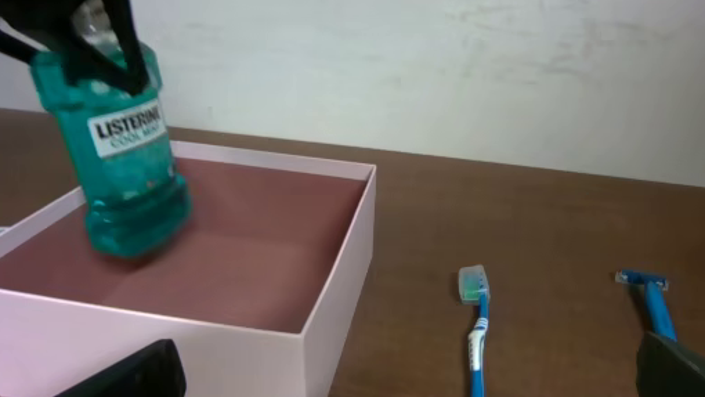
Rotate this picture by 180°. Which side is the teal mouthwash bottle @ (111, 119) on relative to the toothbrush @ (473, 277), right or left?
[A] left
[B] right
B

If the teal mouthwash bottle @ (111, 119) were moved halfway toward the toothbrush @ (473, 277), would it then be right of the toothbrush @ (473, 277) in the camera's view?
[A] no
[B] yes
A

